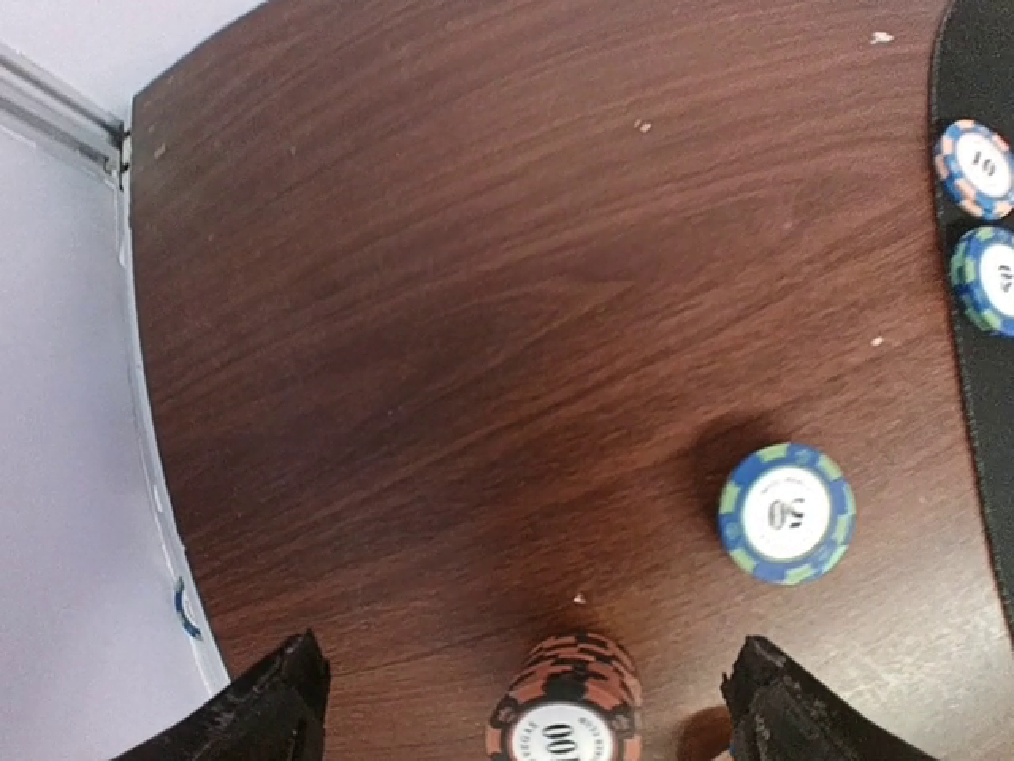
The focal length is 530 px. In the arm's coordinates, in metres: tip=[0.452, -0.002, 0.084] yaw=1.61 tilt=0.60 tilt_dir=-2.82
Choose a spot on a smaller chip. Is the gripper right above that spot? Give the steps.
Smaller chip: at (962, 170)
Where the gripper would land: (568, 596)
Gap right in the image: about 0.155 m
Gap up in the image: about 0.143 m
Image right, in the arm's axes = (cos(yaw), sin(yaw)) = (cos(1.61), sin(1.61)) = (-0.039, 0.999)
Image up, in the arm's axes = (-sin(yaw), cos(yaw)) = (-0.999, -0.039)
Move = gap right * image right + gap up * image up = 0.155 * (-0.039, 0.999) + 0.143 * (-0.999, -0.039) = (-0.149, 0.149) m
Target = tip + move = (0.452, -0.002) + (-0.149, 0.149) = (0.303, 0.147) m
Length of the move = sqrt((-0.149)^2 + 0.149^2) = 0.211 m
Lined up (within 0.02 m)? 0.211 >= 0.02, so no
